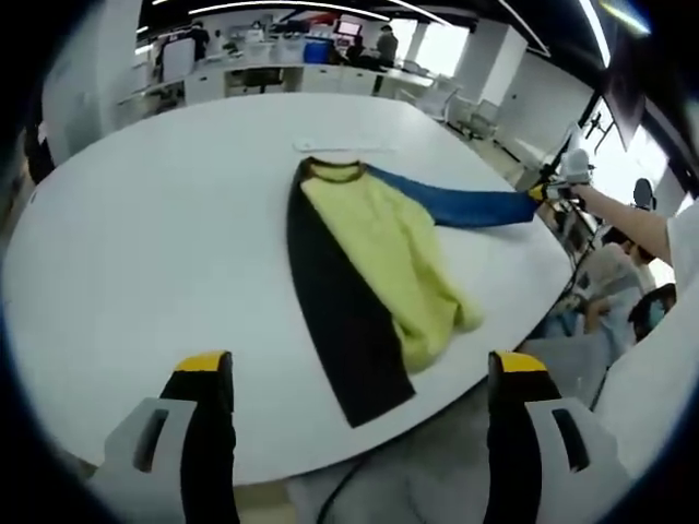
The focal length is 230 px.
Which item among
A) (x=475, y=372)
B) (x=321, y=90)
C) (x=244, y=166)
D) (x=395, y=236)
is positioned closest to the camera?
(x=475, y=372)

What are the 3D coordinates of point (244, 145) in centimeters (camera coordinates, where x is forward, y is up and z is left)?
(48.1, 27.9, 28.7)

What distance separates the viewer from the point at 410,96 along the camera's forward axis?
1869 millimetres

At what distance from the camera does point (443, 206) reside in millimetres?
479

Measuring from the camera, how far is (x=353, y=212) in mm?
380

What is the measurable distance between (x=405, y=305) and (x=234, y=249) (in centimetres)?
25.2

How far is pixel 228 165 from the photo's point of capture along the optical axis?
1.384 ft

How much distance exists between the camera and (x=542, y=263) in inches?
18.60

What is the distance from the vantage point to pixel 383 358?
0.260m

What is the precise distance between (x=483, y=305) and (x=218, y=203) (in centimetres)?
49.2

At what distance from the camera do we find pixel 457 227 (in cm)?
45.5

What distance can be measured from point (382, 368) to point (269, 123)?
695 millimetres

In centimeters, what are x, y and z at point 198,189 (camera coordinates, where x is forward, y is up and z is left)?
(36.2, 13.3, 31.6)

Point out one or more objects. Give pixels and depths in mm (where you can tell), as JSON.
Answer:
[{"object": "white worktop", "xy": [142, 251]}, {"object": "garment", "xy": [371, 268], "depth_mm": 311}]

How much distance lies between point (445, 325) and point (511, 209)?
38.2cm

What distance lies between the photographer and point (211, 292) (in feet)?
0.852

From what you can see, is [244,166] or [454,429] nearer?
[454,429]

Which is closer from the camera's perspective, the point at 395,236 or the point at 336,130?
the point at 395,236
